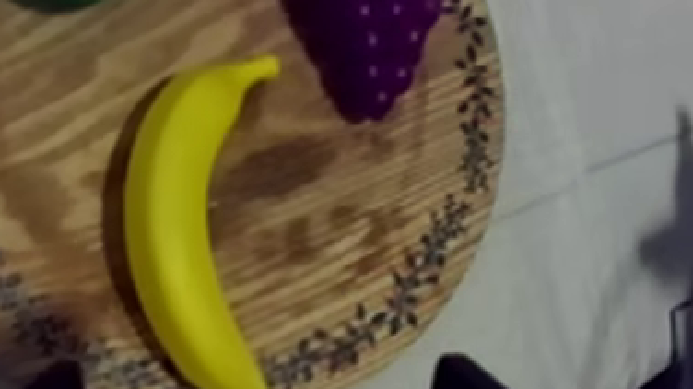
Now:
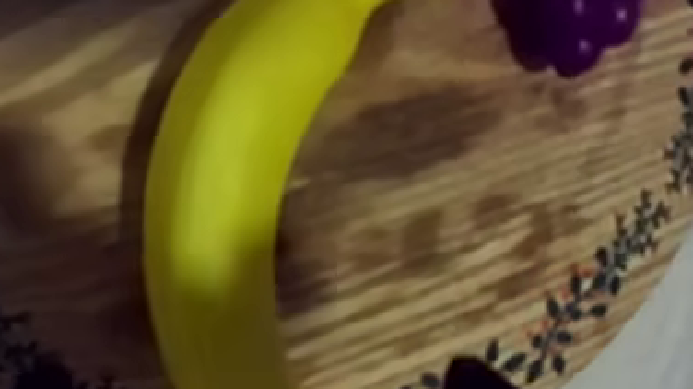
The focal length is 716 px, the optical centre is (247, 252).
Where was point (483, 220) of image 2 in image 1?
[337, 223]
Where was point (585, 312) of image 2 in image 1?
[422, 280]
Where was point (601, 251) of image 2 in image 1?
[425, 237]
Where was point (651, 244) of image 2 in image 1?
[461, 230]
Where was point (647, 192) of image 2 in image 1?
[451, 195]
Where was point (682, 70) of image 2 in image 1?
[460, 111]
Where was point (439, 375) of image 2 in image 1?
[326, 329]
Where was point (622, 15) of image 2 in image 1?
[402, 74]
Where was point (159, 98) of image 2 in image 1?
[121, 153]
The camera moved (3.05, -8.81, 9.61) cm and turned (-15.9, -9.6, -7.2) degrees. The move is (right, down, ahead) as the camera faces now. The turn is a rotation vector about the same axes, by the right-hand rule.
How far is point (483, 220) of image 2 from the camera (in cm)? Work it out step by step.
Match in image 1: (337, 223)
Lens distortion: too large to triangulate
Estimated depth ≈ 22.3 cm
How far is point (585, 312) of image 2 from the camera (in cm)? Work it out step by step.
Match in image 1: (422, 280)
Lens distortion: too large to triangulate
Estimated depth ≈ 23.4 cm
